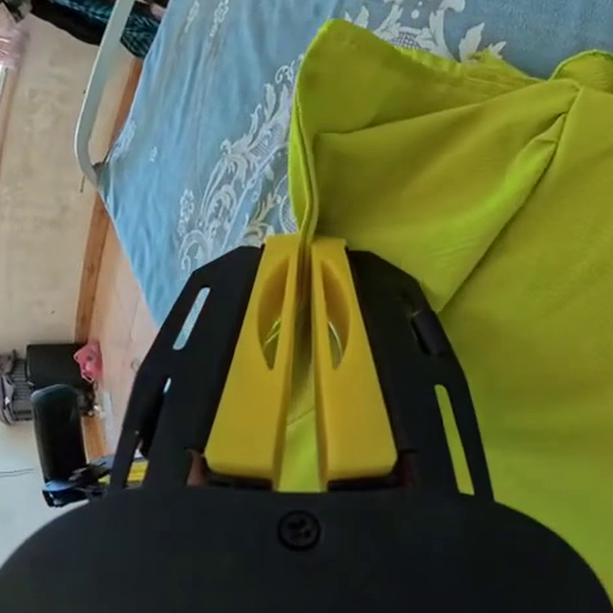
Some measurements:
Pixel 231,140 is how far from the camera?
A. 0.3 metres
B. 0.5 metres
A
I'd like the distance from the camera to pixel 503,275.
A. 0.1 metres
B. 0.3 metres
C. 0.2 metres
A
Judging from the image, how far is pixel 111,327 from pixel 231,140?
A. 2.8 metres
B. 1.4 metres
A
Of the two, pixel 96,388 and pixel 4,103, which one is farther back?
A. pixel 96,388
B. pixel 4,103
A
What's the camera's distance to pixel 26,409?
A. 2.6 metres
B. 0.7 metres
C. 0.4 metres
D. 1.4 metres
A
